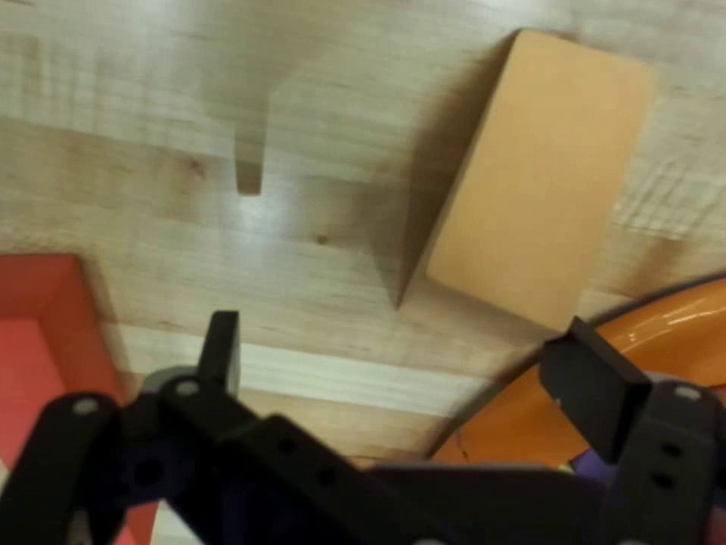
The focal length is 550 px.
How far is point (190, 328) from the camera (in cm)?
21.7
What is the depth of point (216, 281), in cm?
20.3
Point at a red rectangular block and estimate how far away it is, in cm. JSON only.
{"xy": [4, 355], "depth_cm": 17.6}
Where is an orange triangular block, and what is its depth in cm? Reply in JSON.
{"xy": [541, 182], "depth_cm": 13.6}
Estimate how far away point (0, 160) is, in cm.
17.6
